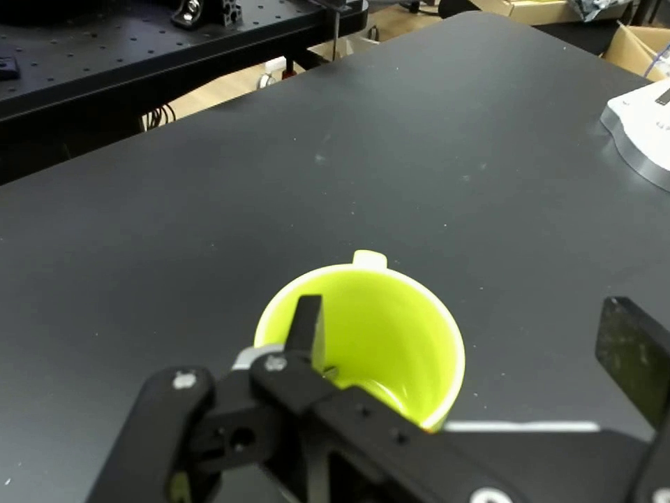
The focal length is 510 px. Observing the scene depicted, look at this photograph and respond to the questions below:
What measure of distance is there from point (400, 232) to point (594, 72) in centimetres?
40.0

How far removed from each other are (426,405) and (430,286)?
0.420ft

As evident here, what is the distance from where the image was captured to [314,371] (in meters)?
0.113

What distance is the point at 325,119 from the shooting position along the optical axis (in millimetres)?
488

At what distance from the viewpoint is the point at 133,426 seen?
95 mm

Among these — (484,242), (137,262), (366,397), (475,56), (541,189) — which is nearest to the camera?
(366,397)

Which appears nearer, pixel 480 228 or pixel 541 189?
pixel 480 228

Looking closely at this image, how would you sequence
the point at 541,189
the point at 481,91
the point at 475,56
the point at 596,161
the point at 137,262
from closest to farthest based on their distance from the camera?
the point at 137,262 < the point at 541,189 < the point at 596,161 < the point at 481,91 < the point at 475,56

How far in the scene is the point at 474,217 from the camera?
0.408 m

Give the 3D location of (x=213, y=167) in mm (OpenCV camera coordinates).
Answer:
(-99, -69, 427)

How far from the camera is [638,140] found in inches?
18.68

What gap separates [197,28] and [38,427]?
0.402m

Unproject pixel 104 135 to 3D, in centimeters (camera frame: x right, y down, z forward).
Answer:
(-21.9, -11.1, 50.4)

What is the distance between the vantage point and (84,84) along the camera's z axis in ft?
1.475

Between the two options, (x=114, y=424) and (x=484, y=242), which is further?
(x=484, y=242)

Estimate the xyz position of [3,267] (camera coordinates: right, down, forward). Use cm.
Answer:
(-21.1, 1.0, 34.2)

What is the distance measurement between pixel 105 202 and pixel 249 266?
0.124 metres

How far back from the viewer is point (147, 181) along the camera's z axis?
0.408 metres

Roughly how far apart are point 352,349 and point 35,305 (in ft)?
0.648

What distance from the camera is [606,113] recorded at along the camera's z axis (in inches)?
20.51

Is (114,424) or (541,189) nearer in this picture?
(114,424)

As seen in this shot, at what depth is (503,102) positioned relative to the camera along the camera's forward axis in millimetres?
538

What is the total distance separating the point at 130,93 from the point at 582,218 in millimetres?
415
